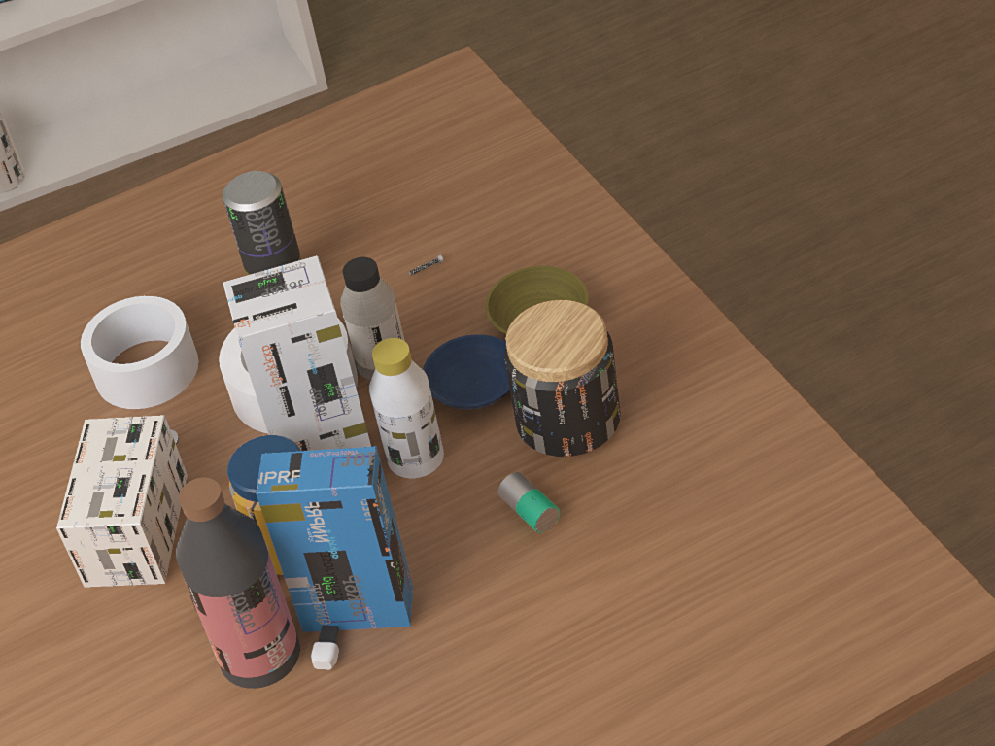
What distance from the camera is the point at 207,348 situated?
5.550ft

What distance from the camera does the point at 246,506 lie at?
4.707ft

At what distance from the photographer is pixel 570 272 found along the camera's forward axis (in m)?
1.66

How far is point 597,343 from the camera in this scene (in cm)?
148.4

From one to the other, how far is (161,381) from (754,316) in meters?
1.35

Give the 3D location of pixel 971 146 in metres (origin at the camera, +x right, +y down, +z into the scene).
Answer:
(0.768, -0.368, 2.995)

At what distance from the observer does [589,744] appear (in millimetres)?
1352

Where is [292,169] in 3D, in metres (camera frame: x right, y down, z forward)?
(-0.205, -0.204, 1.855)

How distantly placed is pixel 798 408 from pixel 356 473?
41.9 cm

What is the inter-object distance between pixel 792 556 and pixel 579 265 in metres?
0.39

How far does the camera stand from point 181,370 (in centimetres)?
164.5

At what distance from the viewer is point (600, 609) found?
1.43 m

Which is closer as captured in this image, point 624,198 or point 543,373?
point 543,373

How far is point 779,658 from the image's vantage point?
1.38 m

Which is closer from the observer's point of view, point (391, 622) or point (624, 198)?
point (391, 622)

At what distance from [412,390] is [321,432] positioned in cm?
8.3

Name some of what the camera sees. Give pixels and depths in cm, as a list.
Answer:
- can (260, 221): 162.6 cm

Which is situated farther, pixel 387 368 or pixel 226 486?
pixel 226 486
